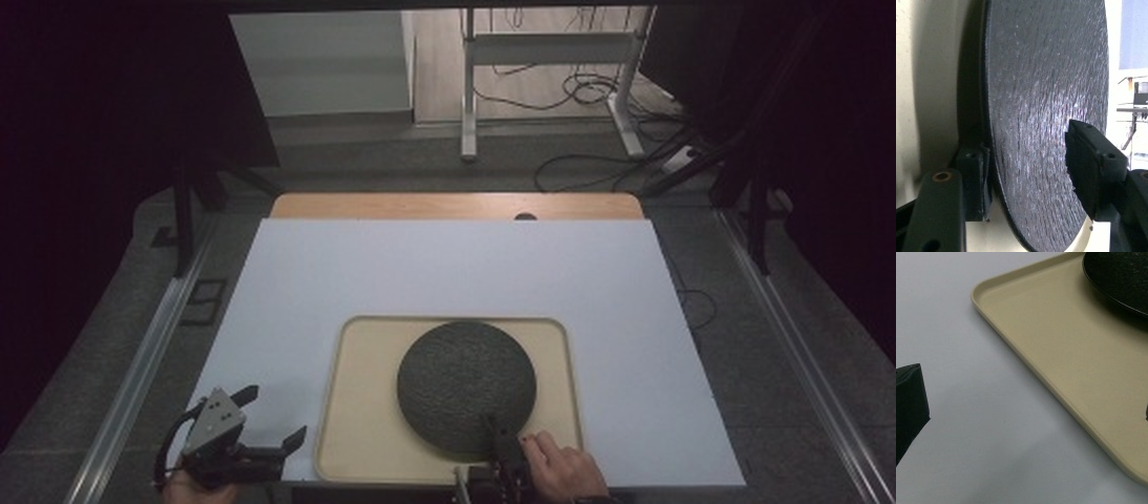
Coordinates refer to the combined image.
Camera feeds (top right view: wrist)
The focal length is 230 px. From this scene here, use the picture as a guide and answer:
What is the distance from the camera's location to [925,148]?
0.088 meters

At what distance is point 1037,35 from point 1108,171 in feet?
0.315

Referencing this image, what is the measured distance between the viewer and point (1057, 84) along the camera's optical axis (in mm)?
170

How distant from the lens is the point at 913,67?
80 mm

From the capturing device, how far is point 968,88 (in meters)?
0.094

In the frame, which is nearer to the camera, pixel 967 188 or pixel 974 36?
pixel 967 188

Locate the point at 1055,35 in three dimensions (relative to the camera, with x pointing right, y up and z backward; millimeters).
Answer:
(24, 65, -165)

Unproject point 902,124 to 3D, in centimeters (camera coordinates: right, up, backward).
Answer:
(-4.2, 0.1, -7.8)

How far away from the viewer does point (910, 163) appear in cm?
8.2

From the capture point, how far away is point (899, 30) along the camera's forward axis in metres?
0.074

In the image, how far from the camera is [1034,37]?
0.431 ft

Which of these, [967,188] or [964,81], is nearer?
[967,188]

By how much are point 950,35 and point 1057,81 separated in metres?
0.094

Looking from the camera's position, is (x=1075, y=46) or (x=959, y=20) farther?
(x=1075, y=46)

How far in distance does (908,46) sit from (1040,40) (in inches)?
3.35

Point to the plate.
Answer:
(1041,105)

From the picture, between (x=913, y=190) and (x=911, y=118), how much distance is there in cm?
2.6

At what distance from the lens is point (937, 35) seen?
0.292 feet
